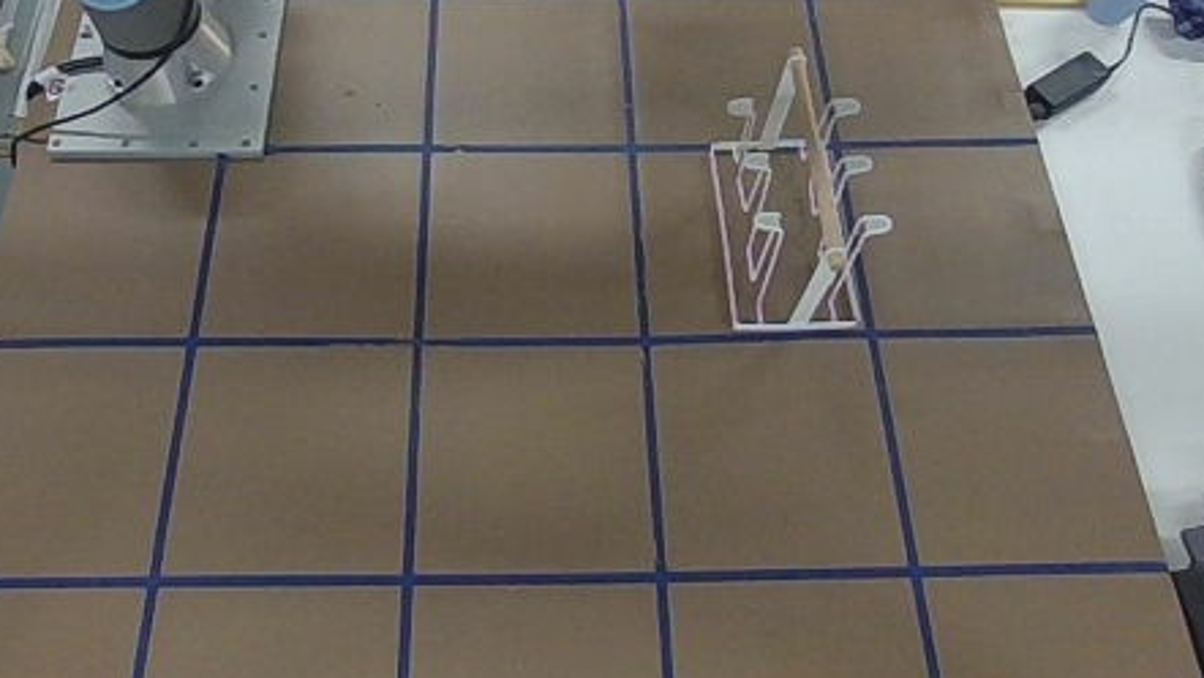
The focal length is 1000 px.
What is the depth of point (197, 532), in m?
0.971
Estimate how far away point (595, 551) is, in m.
0.957
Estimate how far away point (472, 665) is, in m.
0.909
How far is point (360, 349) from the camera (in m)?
1.059
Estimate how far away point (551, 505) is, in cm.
97.9
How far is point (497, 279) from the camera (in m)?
1.097
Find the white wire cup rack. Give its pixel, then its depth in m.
(791, 240), 1.109 m
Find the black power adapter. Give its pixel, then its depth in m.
(1055, 91), 1.284 m
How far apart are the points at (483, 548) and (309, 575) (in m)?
0.167
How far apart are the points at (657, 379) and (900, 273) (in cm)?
29.8
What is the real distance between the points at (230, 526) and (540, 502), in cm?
30.3
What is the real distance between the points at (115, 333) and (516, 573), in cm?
49.1
